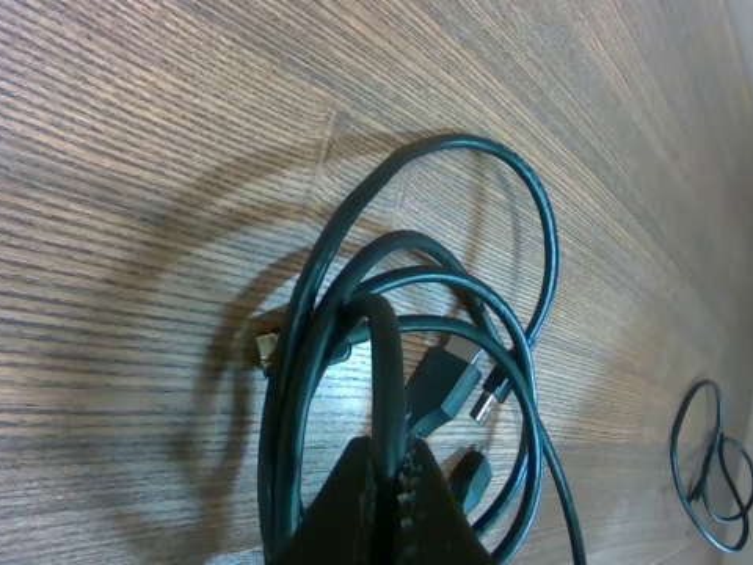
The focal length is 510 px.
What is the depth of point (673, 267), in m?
0.42
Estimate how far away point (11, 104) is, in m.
0.10
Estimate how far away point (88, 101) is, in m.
0.11
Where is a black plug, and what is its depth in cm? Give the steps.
Position in the image: (444, 379)
Endpoints: (416, 370), (463, 401)
Apparent span = √((463 − 416)² + (401 − 370)²) = 56 px
Actual span ≈ 2.3 cm
Distance from the camera = focal length × actual span ÷ apparent span = 510 × 2.3 ÷ 56 = 20.9 cm
